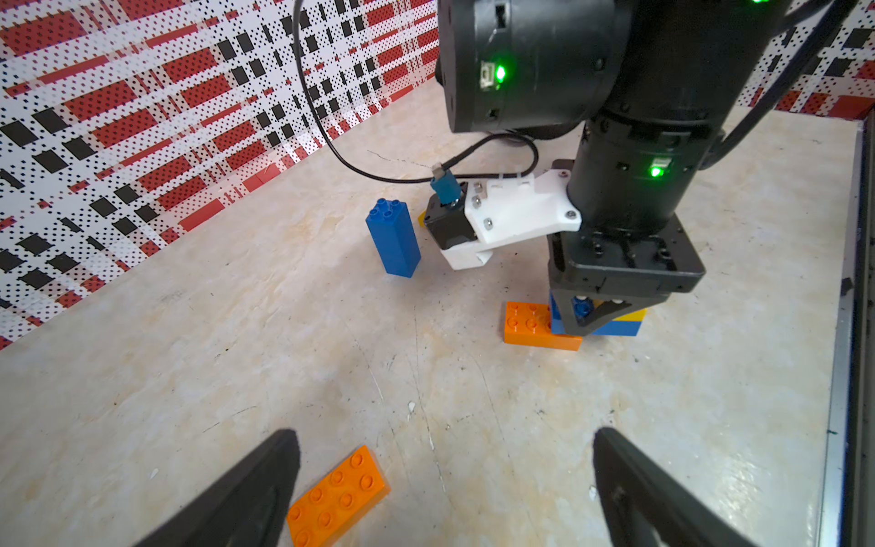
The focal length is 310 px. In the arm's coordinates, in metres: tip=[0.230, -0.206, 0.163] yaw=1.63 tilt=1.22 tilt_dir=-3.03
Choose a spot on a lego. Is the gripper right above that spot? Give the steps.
Lego: at (326, 511)
Where the gripper would land: (478, 514)
Offset right in the picture ≈ -0.098 m
Offset up in the picture ≈ 0.002 m
Picture right, in the arm's axes = (cos(yaw), sin(yaw)) = (cos(1.63), sin(1.63)) = (-0.059, 0.998)
Picture up, in the arm's axes = (-sin(yaw), cos(yaw)) = (-0.998, -0.059)
Move = offset right × picture right + offset up × picture up = -0.098 × (-0.059, 0.998) + 0.002 × (-0.998, -0.059) = (0.004, -0.098) m
New position = tip + move = (0.230, -0.206) + (0.004, -0.098) = (0.234, -0.304) m
Distance to move = √(0.004² + (-0.098)²) = 0.098 m
Lined up (within 0.02 m)? 0.098 ≥ 0.02, so no
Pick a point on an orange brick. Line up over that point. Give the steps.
Orange brick: at (527, 320)
Where the gripper would land: (478, 514)
Offset right in the picture ≈ 0.056 m
Offset up in the picture ≈ 0.127 m
Picture right, in the arm's axes = (cos(yaw), sin(yaw)) = (cos(1.63), sin(1.63)) = (-0.059, 0.998)
Picture up, in the arm's axes = (-sin(yaw), cos(yaw)) = (-0.998, -0.059)
Move = offset right × picture right + offset up × picture up = 0.056 × (-0.059, 0.998) + 0.127 × (-0.998, -0.059) = (-0.130, 0.048) m
New position = tip + move = (0.230, -0.206) + (-0.130, 0.048) = (0.100, -0.158) m
Distance to move = √((-0.130)² + 0.048²) = 0.139 m
Lined up before moving (within 0.02 m)? 0.139 ≥ 0.02, so no
